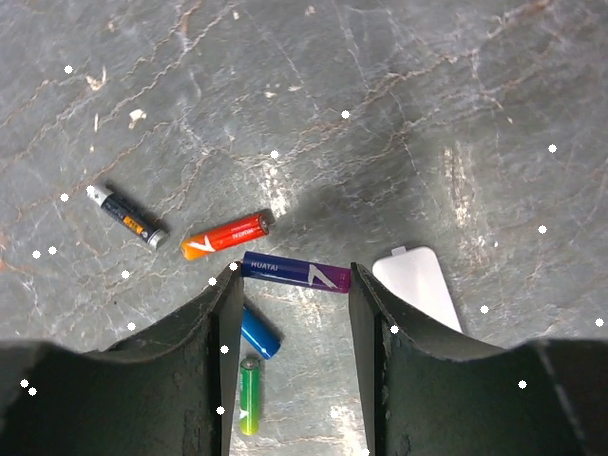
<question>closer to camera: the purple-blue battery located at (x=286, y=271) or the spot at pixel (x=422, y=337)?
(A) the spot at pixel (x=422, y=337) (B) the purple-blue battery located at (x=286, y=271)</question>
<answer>A</answer>
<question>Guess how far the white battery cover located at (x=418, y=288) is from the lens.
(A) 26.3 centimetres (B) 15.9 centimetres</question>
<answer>B</answer>
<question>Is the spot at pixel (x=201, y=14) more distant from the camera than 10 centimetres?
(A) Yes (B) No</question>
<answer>A</answer>
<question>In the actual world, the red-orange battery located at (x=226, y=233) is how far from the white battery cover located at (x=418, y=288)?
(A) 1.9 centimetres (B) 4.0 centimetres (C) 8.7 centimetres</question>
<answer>C</answer>
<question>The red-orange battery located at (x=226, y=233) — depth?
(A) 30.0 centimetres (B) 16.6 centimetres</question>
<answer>B</answer>
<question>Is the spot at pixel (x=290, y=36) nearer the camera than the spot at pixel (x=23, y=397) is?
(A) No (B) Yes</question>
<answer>A</answer>
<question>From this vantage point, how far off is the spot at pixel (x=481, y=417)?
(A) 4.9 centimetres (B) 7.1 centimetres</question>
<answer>A</answer>
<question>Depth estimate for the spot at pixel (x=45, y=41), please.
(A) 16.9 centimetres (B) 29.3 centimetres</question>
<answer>A</answer>
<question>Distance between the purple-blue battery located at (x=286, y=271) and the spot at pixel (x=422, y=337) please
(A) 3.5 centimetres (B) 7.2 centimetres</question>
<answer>B</answer>
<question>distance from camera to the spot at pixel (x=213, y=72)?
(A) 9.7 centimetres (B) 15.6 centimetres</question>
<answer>B</answer>
